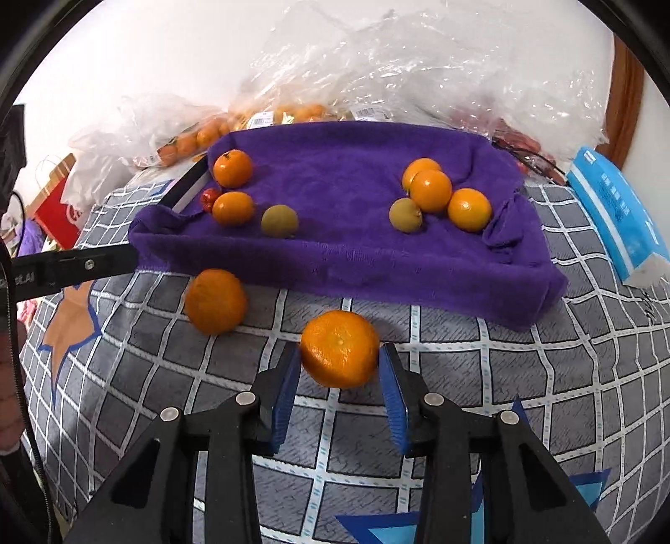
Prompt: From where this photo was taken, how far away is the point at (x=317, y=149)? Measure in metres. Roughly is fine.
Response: Around 0.27 metres.

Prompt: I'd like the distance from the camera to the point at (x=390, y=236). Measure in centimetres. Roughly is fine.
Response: It's roughly 18 centimetres from the lens.

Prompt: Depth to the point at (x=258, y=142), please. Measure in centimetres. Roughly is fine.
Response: Roughly 28 centimetres.

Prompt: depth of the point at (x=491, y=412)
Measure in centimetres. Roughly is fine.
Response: About 11 centimetres.

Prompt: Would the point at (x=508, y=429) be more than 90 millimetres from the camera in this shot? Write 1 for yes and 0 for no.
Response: 0

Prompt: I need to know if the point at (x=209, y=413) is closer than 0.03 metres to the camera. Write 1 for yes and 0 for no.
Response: 0

